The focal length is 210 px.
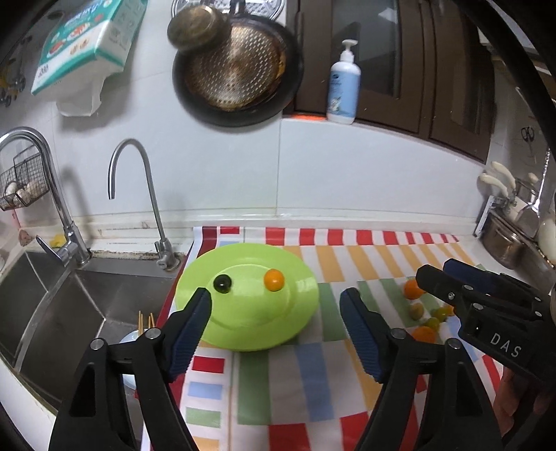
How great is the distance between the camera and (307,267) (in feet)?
1.177

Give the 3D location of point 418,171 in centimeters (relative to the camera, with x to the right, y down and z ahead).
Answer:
(34.8, -15.7, 41.7)

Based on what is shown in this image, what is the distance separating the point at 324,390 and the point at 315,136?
41.1 centimetres

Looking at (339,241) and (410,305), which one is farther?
(339,241)

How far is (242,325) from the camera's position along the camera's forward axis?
274 millimetres

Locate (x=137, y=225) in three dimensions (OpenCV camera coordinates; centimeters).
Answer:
(-32.7, -2.5, 42.8)

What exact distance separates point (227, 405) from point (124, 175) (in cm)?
47.2

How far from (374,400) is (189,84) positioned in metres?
0.526

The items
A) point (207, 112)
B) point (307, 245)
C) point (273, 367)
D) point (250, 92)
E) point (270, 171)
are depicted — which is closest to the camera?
point (273, 367)

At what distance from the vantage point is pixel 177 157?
0.371m

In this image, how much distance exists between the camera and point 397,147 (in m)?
0.385

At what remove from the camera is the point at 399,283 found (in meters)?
0.354

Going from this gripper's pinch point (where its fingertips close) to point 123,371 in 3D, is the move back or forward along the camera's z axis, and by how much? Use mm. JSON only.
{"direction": "back", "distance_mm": 74}

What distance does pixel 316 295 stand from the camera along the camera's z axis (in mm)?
310

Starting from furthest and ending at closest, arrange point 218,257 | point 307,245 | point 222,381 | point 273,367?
point 307,245, point 218,257, point 273,367, point 222,381

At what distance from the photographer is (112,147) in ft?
1.094

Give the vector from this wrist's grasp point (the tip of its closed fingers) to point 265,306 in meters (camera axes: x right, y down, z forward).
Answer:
(-0.015, 0.071, 0.176)

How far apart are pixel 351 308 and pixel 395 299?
289mm

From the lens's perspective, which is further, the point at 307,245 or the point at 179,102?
the point at 307,245

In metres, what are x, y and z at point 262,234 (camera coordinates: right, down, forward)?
(-0.027, -0.002, 0.452)

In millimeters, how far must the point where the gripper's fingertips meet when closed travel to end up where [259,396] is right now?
162

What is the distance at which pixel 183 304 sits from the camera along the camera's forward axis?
0.920 feet

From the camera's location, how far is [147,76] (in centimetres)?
26.5

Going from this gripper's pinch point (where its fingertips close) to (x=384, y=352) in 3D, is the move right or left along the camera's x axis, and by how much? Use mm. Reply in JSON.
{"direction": "right", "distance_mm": 43}

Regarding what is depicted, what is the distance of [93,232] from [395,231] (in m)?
0.802

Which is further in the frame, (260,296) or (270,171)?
(270,171)

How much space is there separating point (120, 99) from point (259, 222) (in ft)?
1.352
